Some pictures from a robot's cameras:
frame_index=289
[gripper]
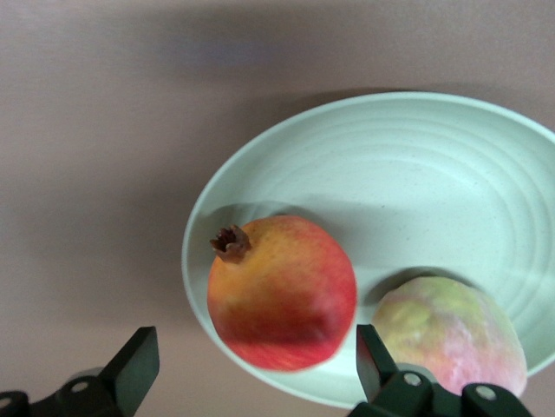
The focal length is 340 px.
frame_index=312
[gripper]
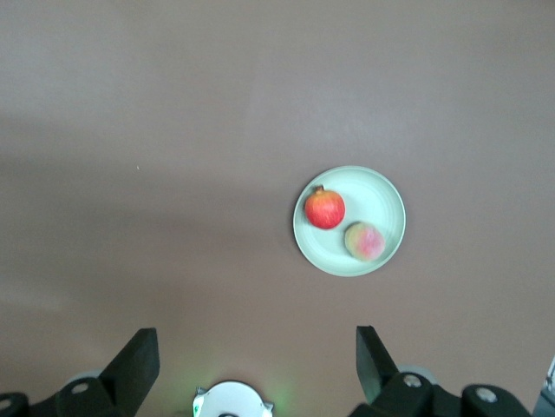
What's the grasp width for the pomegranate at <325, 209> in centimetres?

7.5 cm.

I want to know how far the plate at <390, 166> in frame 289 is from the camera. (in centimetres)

17.0 cm.

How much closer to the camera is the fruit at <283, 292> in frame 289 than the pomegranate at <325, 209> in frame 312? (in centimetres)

48.0 cm.

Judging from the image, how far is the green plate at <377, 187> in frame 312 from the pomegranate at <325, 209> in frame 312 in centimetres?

13.5 cm.

